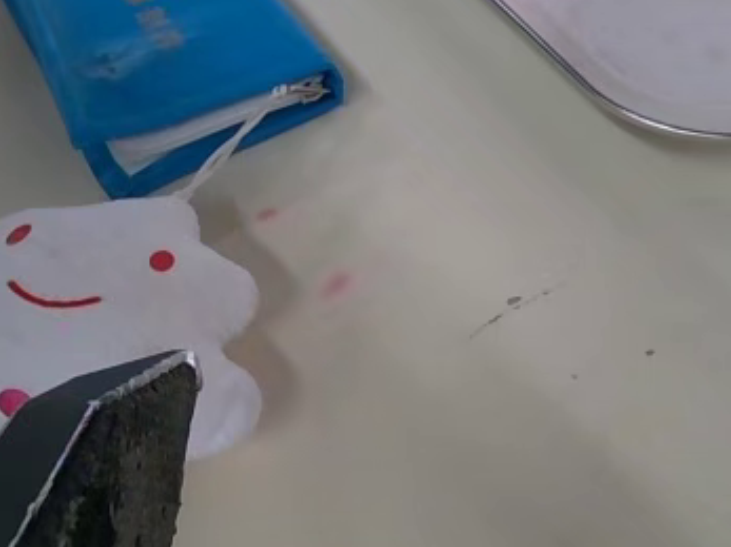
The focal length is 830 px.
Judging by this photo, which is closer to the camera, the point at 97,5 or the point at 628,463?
the point at 628,463

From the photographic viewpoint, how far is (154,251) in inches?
8.55

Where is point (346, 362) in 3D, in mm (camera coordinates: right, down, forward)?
(-5, 24, 222)

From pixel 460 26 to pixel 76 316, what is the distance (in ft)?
0.58

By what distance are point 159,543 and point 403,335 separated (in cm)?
14.5

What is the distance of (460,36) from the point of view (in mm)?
303

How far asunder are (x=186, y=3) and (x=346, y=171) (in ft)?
0.28

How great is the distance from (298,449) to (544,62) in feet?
0.54

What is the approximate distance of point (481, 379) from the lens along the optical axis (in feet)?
0.70

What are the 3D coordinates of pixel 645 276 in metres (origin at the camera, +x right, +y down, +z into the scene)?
(0.078, 0.001, 0.229)

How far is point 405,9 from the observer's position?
1.036ft

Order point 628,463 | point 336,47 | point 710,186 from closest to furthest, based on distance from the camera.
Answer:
point 628,463 → point 710,186 → point 336,47

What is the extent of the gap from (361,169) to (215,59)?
5.8 cm

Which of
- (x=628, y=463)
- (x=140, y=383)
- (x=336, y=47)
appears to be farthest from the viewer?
(x=336, y=47)

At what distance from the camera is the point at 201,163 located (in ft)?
0.87

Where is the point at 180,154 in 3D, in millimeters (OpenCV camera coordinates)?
(-57, -37, 261)

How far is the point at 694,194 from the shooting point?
0.24 m

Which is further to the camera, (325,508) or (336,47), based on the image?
(336,47)

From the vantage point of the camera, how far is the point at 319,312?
0.23 m

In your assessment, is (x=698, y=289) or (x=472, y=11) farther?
(x=472, y=11)

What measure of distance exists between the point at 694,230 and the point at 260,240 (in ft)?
0.42

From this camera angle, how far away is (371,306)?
23.4cm

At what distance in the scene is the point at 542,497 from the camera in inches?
7.53
